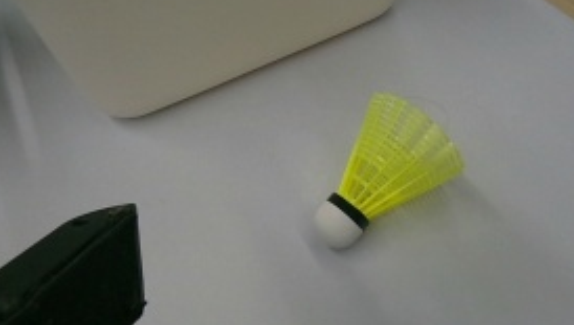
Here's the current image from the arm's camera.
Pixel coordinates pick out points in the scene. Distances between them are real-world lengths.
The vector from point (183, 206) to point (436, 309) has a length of 15.5 centimetres.
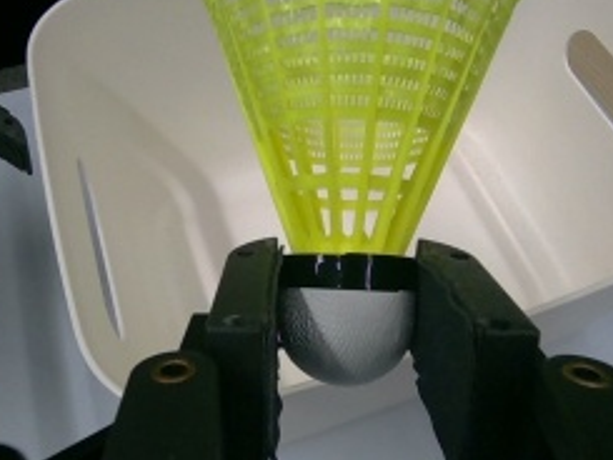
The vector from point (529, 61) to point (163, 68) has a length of 20.3 centimetres.
